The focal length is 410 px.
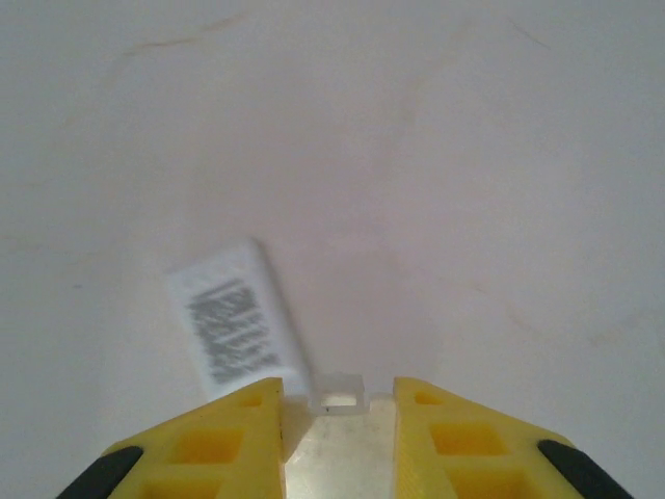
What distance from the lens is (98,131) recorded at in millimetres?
220

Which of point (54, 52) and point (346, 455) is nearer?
point (346, 455)

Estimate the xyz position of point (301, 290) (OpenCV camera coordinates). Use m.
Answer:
(-0.016, 0.021, 0.209)

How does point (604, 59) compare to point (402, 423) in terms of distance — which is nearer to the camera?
point (402, 423)

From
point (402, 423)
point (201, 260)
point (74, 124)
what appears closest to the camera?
point (402, 423)

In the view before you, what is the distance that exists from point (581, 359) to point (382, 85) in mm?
174

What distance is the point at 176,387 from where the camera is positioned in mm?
206

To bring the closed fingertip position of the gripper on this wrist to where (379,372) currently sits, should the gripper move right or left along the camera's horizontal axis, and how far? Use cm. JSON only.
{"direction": "right", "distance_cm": 2.2}

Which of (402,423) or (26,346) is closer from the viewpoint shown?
(402,423)

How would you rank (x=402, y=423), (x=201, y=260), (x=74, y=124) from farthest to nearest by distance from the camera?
(x=74, y=124), (x=201, y=260), (x=402, y=423)

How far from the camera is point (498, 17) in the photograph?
221 millimetres

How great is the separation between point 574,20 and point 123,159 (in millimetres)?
256

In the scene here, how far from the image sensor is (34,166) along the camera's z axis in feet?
0.719

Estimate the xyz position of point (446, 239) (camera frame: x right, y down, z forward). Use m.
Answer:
(0.058, -0.005, 0.210)

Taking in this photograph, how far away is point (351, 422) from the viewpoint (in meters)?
0.083

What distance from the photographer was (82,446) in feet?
0.670

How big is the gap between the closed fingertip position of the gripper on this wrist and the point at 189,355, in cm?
12.1

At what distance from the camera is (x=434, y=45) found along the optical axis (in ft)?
0.723

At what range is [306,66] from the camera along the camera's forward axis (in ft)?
0.725

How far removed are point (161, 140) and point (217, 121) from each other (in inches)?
1.26

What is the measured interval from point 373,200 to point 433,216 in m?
0.032

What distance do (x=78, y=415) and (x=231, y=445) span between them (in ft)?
0.594

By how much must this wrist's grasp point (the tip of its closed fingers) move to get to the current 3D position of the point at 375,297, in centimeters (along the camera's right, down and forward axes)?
(2.0, -1.0, 11.4)

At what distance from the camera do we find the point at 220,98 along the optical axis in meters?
0.220

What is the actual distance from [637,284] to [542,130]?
92 millimetres

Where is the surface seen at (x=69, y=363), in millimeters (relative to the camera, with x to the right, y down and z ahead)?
(-136, 59, 209)

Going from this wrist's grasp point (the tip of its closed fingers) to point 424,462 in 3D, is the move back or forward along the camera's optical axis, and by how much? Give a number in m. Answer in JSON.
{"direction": "back", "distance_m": 0.034}
